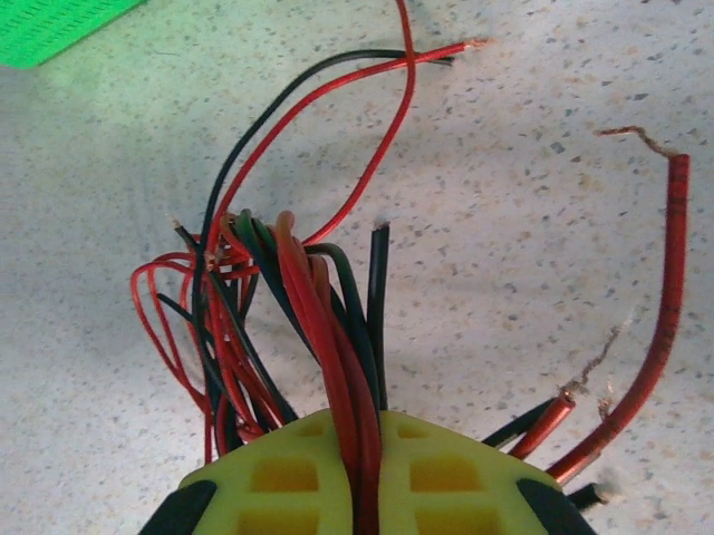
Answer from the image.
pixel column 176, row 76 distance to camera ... 10 in
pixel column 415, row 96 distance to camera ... 7 in
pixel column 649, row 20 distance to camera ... 6 in
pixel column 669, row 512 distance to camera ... 5 in
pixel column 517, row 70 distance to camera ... 6 in
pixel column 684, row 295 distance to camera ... 5 in
